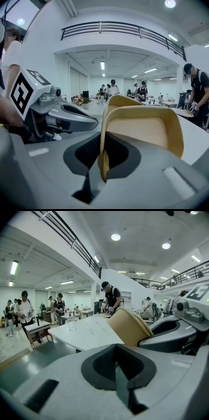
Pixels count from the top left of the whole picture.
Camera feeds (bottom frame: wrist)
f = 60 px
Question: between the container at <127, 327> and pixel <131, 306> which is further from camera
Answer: Pixel <131, 306>.

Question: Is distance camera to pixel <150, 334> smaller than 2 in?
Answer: No.

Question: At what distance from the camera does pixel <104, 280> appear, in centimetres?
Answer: 415.4 cm.

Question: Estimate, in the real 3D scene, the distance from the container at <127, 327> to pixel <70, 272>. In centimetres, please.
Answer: 342.9 cm.

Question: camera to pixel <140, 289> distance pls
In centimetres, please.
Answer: 364.5 cm.

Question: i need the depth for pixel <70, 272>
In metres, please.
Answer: 2.360 m.

